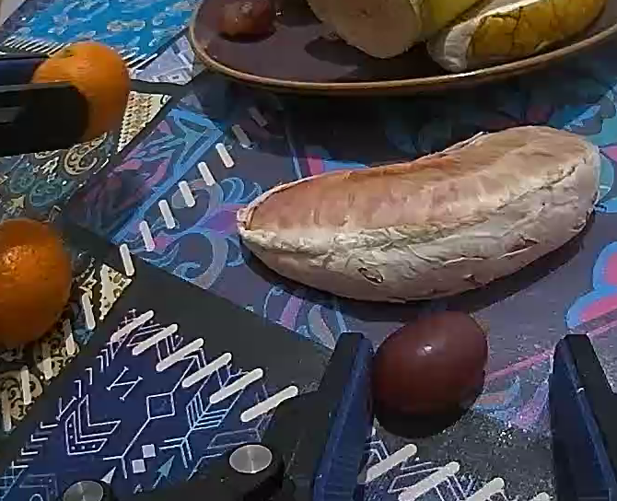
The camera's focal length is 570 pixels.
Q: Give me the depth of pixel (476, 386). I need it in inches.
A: Measured from the camera, pixel (476, 386) is 4.6 in away.
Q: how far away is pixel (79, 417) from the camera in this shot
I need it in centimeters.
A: Relative to the camera, pixel (79, 417) sits at a depth of 14.0 cm.
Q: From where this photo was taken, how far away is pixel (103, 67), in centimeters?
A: The camera sees pixel (103, 67) at a depth of 15.8 cm.
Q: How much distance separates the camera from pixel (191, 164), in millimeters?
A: The distance from the camera to pixel (191, 164) is 198 mm.
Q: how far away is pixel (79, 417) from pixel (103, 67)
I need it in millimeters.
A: Between pixel (103, 67) and pixel (79, 417), the distance is 98 mm.
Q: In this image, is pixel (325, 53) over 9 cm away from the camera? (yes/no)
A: Yes
